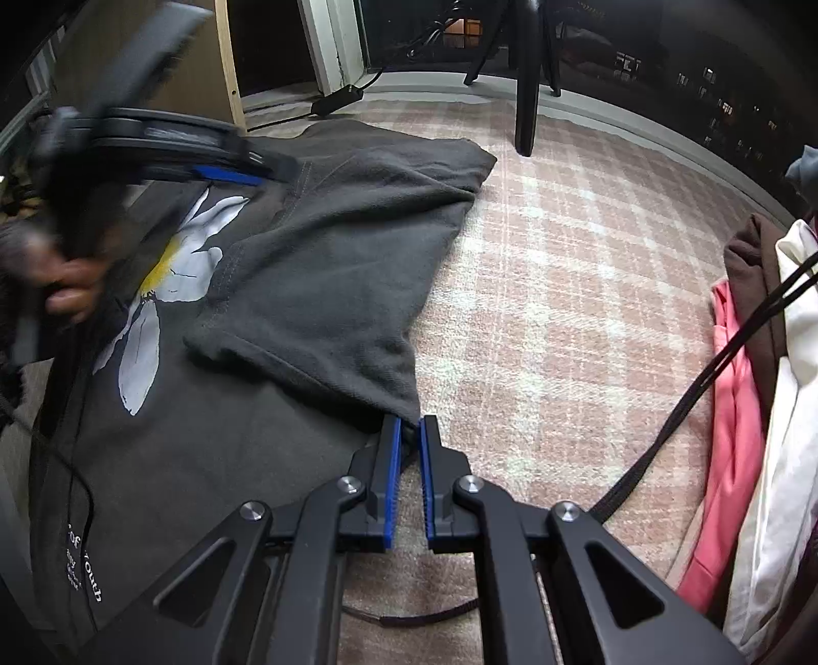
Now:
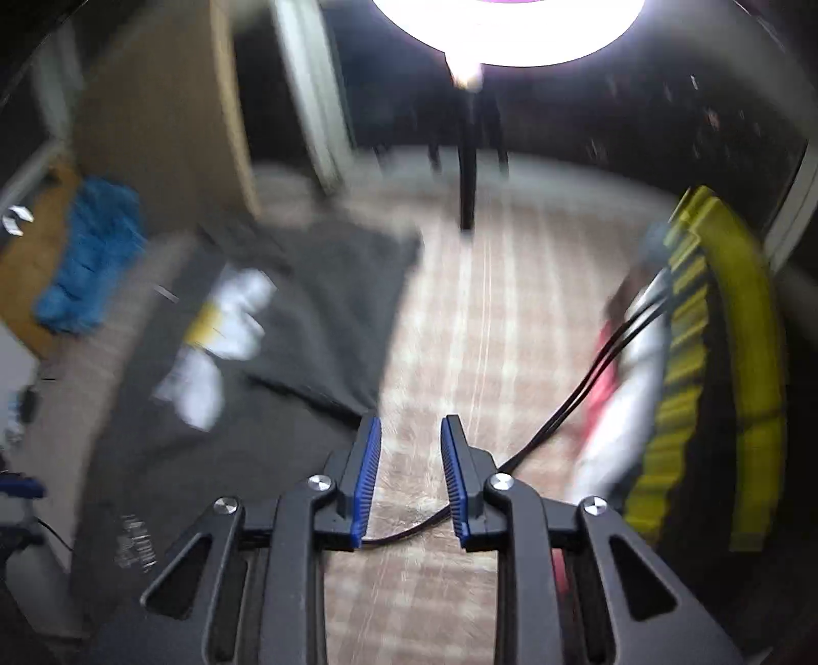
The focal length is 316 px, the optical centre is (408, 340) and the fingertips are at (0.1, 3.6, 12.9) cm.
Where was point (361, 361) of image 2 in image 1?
[388, 334]
